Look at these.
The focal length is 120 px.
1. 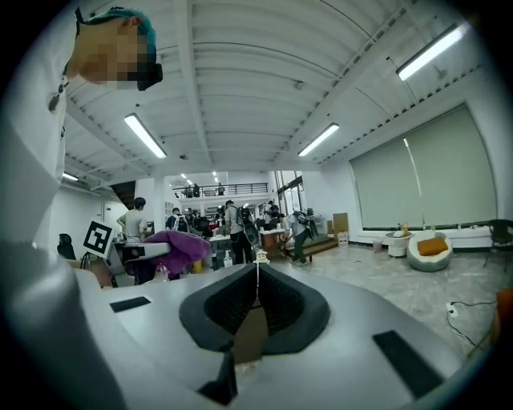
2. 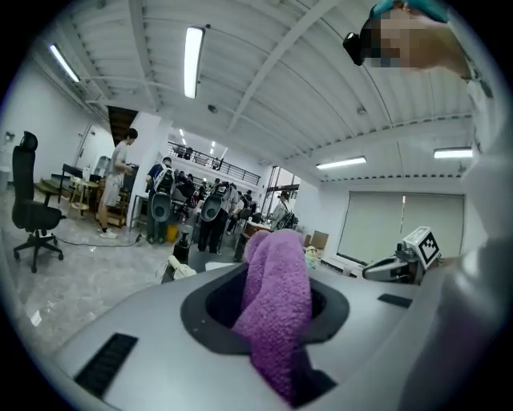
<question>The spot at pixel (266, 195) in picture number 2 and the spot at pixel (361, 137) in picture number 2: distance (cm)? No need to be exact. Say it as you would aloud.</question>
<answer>Three hundred eighty-one centimetres</answer>
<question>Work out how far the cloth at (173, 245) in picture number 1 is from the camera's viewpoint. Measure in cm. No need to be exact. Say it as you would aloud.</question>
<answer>Twenty-four centimetres</answer>
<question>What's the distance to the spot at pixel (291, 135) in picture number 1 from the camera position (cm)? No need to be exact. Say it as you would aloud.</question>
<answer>Two hundred forty-six centimetres</answer>
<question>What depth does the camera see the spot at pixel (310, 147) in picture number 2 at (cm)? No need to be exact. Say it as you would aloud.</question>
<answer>Two hundred sixty-three centimetres</answer>
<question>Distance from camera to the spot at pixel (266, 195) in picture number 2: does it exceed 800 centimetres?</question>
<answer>No</answer>
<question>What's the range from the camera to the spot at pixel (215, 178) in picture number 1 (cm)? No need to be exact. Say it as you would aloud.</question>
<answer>Three hundred ninety-seven centimetres</answer>
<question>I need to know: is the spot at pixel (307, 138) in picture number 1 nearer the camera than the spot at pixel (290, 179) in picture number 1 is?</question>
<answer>Yes</answer>
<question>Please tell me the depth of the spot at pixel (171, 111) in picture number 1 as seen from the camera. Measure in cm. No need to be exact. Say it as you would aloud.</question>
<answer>One hundred thirty-four centimetres</answer>
